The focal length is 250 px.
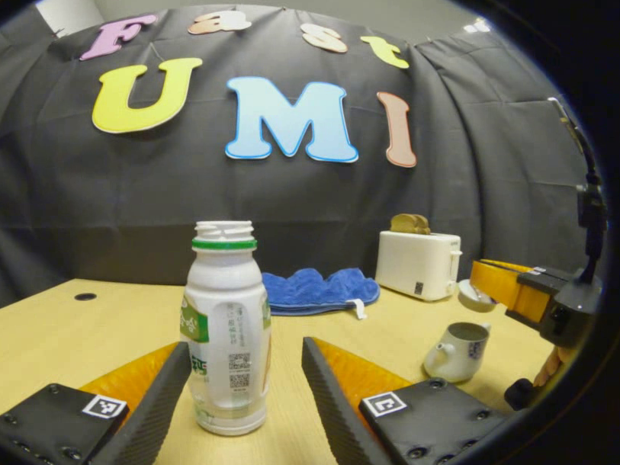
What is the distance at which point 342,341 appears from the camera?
34.9cm

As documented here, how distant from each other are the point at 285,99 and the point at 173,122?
0.331 metres

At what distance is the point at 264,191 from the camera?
60.4cm

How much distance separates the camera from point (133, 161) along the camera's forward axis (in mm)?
496

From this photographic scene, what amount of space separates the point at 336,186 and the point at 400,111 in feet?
1.484

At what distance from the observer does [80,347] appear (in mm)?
193

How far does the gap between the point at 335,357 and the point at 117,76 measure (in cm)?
97.0

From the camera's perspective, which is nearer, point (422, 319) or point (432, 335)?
point (432, 335)

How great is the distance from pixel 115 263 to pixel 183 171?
340 mm

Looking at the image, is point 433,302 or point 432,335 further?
point 433,302

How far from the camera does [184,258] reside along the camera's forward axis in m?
0.547

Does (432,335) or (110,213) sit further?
(110,213)

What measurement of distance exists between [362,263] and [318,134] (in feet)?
1.413

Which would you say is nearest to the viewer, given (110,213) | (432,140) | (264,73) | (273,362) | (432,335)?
(273,362)

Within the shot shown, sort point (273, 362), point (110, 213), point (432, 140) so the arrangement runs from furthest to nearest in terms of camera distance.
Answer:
point (432, 140), point (110, 213), point (273, 362)

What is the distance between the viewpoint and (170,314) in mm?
384

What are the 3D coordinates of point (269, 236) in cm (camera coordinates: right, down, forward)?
(-10.2, 1.2, 61.1)

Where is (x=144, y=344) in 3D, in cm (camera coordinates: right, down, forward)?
(-23.0, 19.3, 26.1)

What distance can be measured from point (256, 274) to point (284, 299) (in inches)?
13.59

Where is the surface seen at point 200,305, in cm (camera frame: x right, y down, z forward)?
(-5.7, 4.5, 11.5)

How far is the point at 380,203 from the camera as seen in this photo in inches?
27.86

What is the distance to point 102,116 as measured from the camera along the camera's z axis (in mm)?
450

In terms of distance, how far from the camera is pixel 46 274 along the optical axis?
402mm
